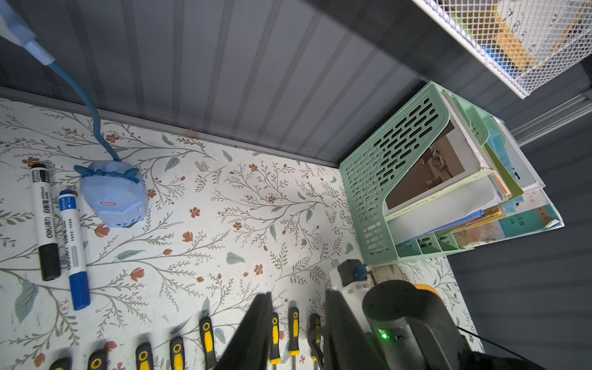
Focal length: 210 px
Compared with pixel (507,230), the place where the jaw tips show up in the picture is lower.
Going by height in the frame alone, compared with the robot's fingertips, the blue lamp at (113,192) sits higher.
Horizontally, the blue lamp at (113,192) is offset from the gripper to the left.
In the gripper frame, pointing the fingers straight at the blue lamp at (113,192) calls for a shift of 20.3 cm left and 2.3 cm down.
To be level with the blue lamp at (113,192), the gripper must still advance 14.0 cm.
